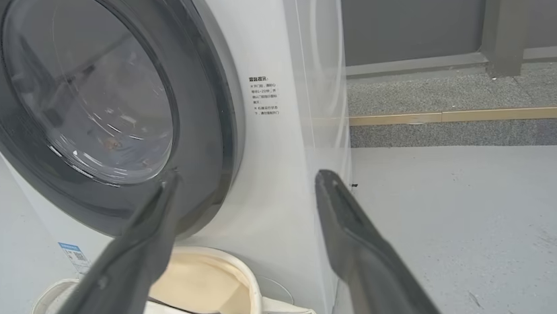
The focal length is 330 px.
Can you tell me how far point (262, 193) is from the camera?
1.531 ft

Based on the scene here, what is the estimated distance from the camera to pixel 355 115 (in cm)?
108.7

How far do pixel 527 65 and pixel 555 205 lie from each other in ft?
1.969

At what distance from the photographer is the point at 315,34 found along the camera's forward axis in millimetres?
459

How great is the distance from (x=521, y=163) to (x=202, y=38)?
974 millimetres

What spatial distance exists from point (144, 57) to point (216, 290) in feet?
1.282

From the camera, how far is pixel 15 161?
53.3cm

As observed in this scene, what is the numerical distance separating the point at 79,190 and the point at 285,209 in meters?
0.357

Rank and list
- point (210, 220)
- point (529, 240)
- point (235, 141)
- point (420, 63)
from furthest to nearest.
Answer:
point (420, 63) → point (529, 240) → point (210, 220) → point (235, 141)

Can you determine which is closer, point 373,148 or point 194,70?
point 194,70

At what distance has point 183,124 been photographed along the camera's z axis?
400 millimetres

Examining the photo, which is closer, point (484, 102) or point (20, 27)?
point (20, 27)

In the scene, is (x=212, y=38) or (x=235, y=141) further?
(x=235, y=141)

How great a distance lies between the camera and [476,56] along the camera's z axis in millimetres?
1221

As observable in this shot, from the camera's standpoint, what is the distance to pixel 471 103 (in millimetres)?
1039

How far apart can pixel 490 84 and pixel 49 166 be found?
1253 mm

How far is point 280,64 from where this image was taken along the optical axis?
357 mm

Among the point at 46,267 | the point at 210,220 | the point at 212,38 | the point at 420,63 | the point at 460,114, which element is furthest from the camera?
the point at 420,63

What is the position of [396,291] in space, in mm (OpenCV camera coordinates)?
(23, 27, 71)

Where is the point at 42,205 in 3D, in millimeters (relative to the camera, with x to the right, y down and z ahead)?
(-491, 102, 651)

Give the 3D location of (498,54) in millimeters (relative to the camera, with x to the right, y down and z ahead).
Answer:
(742, -347, 1165)

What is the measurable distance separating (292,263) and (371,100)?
2.495 feet

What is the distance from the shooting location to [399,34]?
1.194 meters
